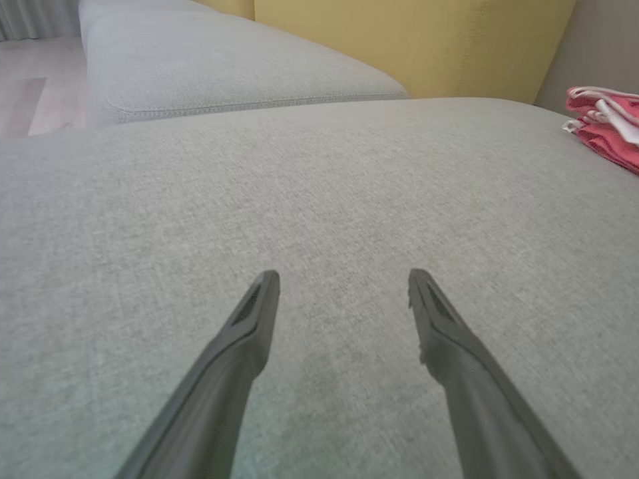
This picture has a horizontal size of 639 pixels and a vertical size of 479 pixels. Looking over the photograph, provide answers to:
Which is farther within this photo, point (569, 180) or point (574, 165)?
point (574, 165)

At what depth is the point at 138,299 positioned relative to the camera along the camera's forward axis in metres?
0.128

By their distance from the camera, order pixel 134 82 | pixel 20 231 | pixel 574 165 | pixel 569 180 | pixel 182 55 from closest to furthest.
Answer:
1. pixel 20 231
2. pixel 569 180
3. pixel 574 165
4. pixel 134 82
5. pixel 182 55

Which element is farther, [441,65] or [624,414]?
[441,65]

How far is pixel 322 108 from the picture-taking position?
343mm

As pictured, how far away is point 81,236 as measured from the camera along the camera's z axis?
0.154 metres

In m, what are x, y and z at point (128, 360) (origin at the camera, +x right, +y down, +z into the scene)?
(-0.063, 0.040, 0.109)

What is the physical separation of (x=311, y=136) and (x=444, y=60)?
0.518 m

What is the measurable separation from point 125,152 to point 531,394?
26.2cm

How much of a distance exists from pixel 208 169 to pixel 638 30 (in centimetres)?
82.4

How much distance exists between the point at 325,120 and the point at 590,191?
224mm

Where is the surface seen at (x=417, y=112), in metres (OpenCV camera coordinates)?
(0.109, -0.141, 0.359)

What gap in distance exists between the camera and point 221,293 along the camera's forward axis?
0.435 feet

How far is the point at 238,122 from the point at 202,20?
35.15 inches

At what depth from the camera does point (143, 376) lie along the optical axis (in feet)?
0.345

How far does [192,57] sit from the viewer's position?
574 mm

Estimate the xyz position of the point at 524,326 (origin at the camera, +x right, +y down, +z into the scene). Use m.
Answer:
(0.088, 0.038, 0.132)

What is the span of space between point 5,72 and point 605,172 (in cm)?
258.0

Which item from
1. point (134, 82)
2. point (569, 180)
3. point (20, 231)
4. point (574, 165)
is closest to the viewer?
point (20, 231)

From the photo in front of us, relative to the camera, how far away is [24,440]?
0.293 feet

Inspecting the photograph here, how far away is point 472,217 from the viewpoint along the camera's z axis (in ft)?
0.612

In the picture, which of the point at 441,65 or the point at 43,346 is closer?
the point at 43,346

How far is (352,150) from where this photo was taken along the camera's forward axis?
0.243 m
